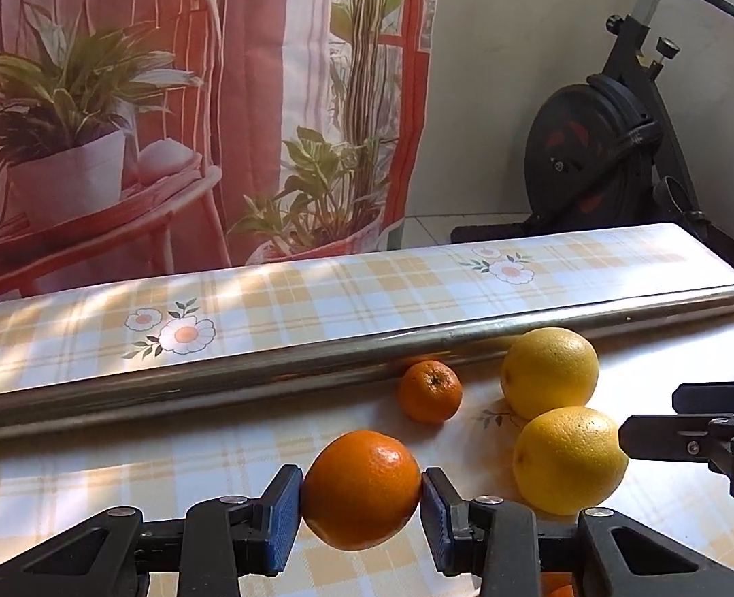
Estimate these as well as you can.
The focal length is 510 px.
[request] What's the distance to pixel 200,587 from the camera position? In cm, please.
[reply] 6.5
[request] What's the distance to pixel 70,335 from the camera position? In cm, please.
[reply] 31.2
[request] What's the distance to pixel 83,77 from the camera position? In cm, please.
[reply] 42.6
